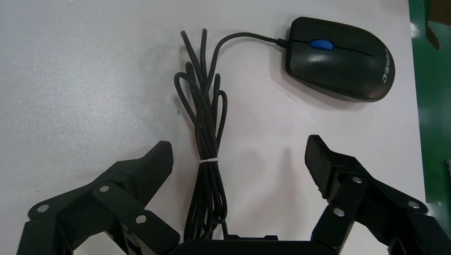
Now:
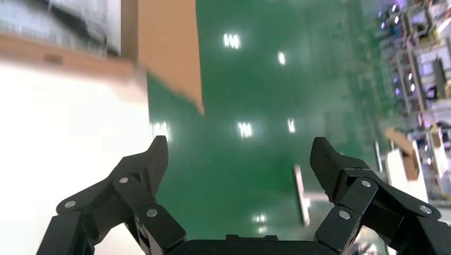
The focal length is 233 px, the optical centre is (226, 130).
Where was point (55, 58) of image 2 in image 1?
out of view
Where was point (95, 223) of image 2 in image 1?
on the gripper
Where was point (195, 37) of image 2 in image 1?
out of view
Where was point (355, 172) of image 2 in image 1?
on the gripper
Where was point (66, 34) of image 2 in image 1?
out of view
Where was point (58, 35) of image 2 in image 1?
out of view
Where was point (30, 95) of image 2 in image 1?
out of view
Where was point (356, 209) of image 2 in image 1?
on the gripper
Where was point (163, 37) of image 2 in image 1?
out of view
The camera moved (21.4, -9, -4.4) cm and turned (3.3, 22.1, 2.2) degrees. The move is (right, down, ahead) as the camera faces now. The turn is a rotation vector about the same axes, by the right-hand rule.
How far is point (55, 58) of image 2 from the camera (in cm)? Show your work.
Match in image 1: out of view, so can't triangulate
Depth by eye ≈ 29.1 cm
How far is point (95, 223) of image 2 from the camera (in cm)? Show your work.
Match in image 1: it moves with the camera, so can't triangulate
Depth by eye ≈ 9.3 cm
